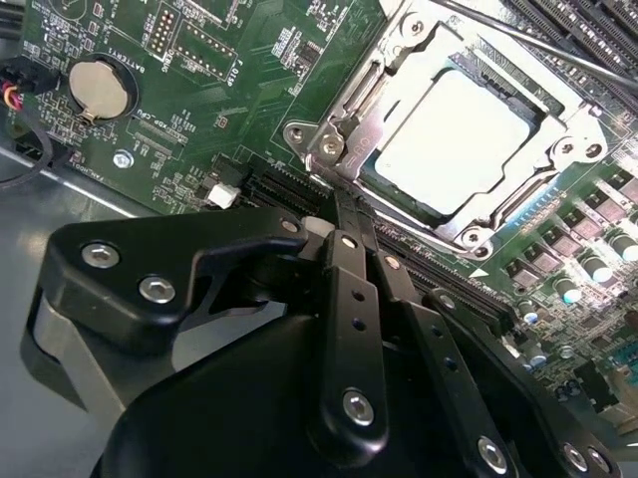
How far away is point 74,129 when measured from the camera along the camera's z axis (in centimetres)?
15.0

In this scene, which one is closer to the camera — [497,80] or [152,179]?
[497,80]

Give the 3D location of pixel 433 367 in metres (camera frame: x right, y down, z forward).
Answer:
(0.024, 0.027, 0.080)

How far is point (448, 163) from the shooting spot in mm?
142

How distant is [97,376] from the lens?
6.4 cm

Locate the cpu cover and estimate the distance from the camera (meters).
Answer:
(344,110), 0.134 meters

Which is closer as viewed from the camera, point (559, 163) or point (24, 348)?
point (24, 348)

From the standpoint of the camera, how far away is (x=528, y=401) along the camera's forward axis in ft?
0.290

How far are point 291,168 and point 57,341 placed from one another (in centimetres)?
10.3

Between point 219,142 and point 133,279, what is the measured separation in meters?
0.091

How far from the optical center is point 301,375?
0.238 ft

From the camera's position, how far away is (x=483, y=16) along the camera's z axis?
4.72 inches

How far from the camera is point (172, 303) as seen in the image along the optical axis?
0.069 m

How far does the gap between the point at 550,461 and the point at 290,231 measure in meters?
0.077

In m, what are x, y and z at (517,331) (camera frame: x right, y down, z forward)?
(0.091, 0.042, 0.177)

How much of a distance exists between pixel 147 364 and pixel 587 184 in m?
0.163

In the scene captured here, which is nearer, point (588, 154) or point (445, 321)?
point (445, 321)

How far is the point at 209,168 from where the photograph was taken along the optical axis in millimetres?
156
